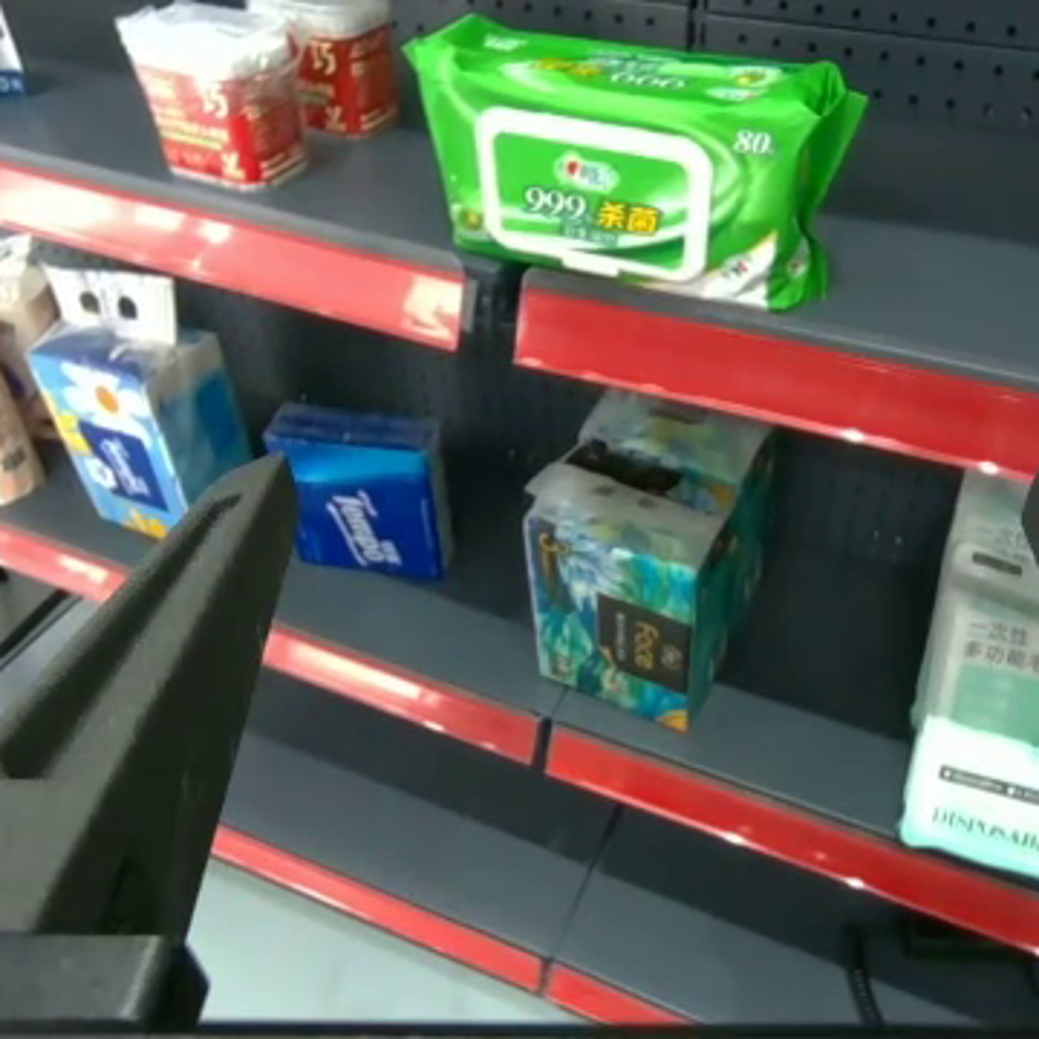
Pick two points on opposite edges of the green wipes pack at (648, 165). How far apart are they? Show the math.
Actual span ≈ 19.0 cm
Endpoints: (431, 136), (826, 189)
Apparent span = √((826 − 431)² + (189 − 136)²) = 399 px
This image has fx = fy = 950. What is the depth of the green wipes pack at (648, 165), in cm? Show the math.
Depth = focal length × actual span ÷ apparent span = 950 × 19.0 ÷ 399 = 45.2 cm
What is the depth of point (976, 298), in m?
0.478
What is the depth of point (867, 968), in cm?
96.5
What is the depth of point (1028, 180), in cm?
57.9
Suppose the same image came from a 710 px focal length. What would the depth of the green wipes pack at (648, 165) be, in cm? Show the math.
Depth = focal length × actual span ÷ apparent span = 710 × 19.0 ÷ 399 = 33.8 cm
